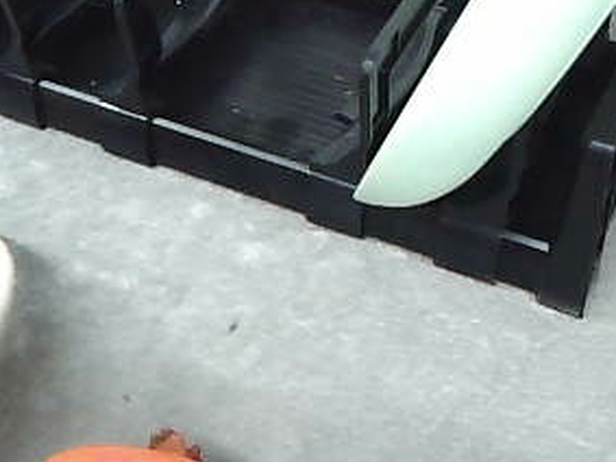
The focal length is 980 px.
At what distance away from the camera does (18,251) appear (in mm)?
368

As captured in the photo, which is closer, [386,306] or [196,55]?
[386,306]

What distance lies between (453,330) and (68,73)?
19.1 cm

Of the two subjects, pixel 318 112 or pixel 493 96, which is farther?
pixel 318 112

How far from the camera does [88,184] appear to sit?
1.269 ft

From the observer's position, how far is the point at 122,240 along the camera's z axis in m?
0.37

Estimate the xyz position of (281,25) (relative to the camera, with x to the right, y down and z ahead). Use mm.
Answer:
(-11, -87, 428)

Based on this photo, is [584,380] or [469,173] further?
[584,380]

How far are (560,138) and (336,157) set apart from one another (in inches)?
3.17

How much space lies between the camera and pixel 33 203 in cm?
38.3

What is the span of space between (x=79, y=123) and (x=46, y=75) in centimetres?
2.3

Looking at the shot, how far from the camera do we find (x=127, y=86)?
1.205 ft

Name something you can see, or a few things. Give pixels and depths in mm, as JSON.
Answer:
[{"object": "black dish rack", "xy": [273, 62], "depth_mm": 415}]

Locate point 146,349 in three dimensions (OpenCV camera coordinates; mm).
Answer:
(-55, 41, 335)

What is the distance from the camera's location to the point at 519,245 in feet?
1.05

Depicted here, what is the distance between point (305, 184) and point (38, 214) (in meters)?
0.11

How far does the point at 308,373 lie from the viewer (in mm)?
322

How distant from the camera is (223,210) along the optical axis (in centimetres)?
37.2
